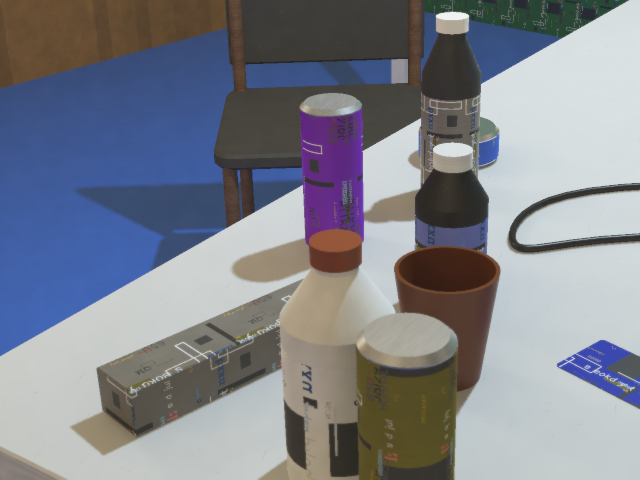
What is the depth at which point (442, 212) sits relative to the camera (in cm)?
80.4

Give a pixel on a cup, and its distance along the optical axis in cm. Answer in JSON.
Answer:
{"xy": [452, 306], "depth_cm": 70.6}

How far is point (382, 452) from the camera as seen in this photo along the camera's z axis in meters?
0.563

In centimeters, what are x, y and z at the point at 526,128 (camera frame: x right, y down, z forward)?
(23.6, -12.7, 122.6)

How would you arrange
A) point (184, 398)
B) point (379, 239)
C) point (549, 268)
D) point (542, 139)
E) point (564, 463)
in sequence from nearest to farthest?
point (564, 463)
point (184, 398)
point (549, 268)
point (379, 239)
point (542, 139)

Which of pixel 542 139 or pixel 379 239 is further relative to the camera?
pixel 542 139

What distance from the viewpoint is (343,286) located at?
1.969 ft

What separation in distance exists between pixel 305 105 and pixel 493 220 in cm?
22.2

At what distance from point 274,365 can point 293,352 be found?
0.169 metres

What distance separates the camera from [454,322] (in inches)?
28.08

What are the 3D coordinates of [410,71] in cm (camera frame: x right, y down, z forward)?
(19.6, -36.4, 231.7)

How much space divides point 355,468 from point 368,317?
9.6 cm

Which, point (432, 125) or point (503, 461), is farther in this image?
point (432, 125)

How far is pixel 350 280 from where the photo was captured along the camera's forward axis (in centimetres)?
60.2

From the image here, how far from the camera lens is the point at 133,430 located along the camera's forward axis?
0.709 metres

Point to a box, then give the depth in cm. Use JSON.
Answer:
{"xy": [194, 365], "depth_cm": 72.4}

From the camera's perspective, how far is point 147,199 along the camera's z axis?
2.986 m

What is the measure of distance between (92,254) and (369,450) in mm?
2194

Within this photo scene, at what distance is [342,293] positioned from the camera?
0.600 metres
